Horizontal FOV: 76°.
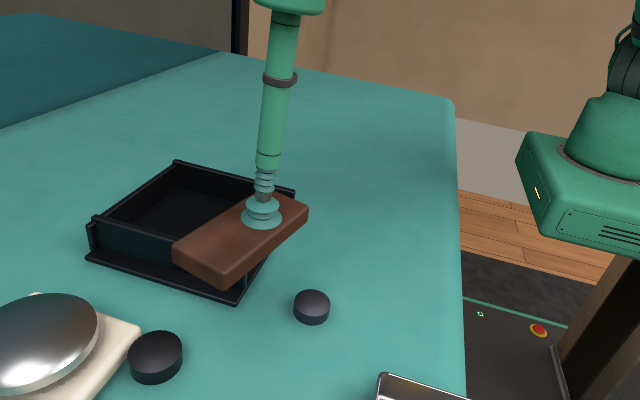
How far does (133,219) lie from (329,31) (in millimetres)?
3472

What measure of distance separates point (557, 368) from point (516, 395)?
6.61 inches

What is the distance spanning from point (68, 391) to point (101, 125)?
24.37 inches

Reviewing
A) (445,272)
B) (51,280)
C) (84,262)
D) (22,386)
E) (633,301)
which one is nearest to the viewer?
(22,386)

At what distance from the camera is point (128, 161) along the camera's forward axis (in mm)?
712

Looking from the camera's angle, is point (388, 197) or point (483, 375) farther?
point (483, 375)

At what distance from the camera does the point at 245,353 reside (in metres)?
0.414

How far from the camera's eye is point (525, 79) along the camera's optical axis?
134.43 inches

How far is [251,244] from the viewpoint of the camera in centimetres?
29.5

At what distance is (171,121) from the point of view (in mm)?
882

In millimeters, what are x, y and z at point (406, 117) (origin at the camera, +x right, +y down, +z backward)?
(237, -226, -1115)

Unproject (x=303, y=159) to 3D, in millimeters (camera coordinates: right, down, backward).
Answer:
(-33, -80, -810)

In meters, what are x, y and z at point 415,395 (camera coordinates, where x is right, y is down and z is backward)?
(0.089, 0.181, -0.378)

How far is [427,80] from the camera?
3627mm

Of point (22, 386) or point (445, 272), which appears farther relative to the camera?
point (445, 272)

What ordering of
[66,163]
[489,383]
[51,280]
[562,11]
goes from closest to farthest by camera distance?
[51,280] → [66,163] → [489,383] → [562,11]

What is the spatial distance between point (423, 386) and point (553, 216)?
0.397 metres

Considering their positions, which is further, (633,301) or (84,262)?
(633,301)

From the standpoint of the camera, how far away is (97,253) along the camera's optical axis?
49.6cm

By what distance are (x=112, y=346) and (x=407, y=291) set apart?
338 mm

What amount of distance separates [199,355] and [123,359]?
68 mm

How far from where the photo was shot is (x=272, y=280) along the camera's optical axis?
508 millimetres

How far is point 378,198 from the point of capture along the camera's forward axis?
71.7cm
